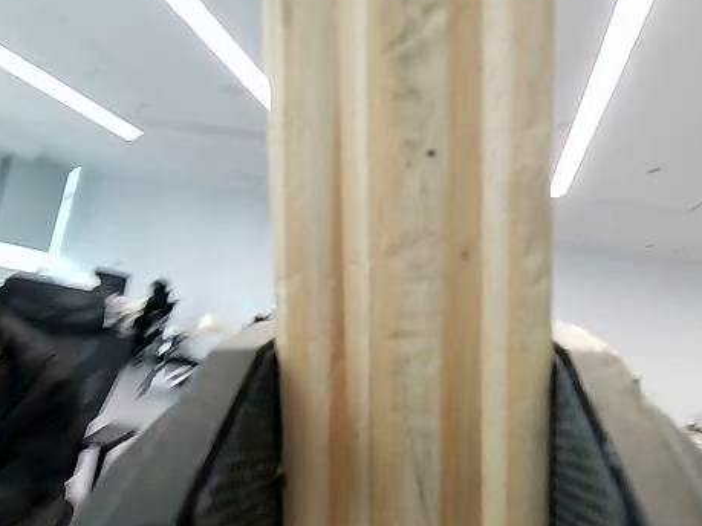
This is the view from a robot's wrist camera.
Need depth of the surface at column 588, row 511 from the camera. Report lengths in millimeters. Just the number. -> 56
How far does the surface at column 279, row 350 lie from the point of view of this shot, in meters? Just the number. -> 0.078
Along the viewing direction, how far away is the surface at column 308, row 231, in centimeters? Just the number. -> 7.8
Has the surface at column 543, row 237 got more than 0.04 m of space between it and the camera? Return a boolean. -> True
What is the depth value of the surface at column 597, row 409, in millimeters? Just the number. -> 58
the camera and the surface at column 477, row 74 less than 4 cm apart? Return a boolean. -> False
